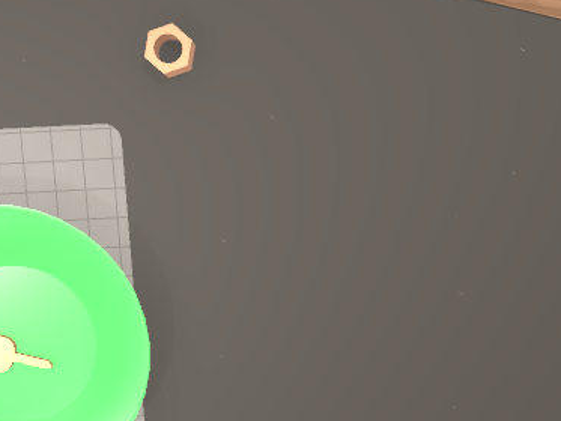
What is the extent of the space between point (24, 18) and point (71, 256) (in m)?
0.147

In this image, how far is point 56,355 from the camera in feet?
1.257

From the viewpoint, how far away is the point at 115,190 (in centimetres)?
38.3

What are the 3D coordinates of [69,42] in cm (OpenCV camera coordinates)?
(-12.8, -10.1, 38.1)

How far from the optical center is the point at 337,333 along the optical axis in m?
0.382

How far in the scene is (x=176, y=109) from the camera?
381 millimetres

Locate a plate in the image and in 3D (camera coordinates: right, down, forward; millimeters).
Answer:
(21,301), at (-163, 58, 383)

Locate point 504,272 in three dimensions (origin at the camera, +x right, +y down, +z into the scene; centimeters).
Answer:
(14.3, 4.0, 37.8)

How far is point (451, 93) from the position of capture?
14.78 inches

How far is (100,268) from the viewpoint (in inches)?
14.40

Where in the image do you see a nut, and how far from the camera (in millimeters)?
(160,39), 371 millimeters

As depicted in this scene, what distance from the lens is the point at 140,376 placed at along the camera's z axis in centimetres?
36.3

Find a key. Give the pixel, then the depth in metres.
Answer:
(3,354), 0.380 metres

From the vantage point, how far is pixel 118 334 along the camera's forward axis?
37.3 cm
